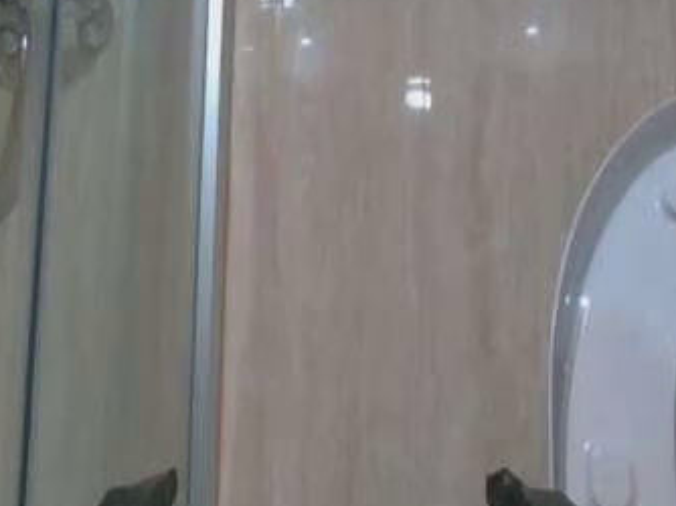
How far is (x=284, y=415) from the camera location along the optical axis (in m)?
0.909

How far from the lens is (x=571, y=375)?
558 mm

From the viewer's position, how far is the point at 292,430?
0.903m

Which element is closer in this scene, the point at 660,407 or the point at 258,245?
the point at 660,407

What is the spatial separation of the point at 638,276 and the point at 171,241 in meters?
0.580

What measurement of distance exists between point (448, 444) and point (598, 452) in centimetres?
34.6

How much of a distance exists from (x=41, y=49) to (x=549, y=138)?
64.2cm

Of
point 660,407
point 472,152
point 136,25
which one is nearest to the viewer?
point 660,407

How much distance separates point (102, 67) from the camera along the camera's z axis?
68.5 centimetres

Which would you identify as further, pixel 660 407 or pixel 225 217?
pixel 225 217

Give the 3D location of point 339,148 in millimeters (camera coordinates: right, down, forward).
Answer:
(-1, -114, 967)

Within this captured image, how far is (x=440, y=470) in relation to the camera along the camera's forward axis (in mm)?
851

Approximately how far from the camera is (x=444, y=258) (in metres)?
0.905

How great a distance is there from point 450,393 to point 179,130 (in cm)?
46.2

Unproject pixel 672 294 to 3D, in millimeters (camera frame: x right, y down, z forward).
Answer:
(282, 27, 564)

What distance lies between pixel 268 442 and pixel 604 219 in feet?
1.644

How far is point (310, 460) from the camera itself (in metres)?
0.889

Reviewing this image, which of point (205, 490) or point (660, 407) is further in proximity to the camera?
point (205, 490)

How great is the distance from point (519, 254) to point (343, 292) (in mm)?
241

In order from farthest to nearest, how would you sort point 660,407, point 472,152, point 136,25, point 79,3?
1. point 472,152
2. point 136,25
3. point 79,3
4. point 660,407

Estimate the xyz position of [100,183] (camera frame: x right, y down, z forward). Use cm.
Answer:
(-24.9, -5.4, 67.3)

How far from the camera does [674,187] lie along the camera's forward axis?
0.601 m

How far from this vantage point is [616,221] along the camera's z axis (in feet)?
1.997
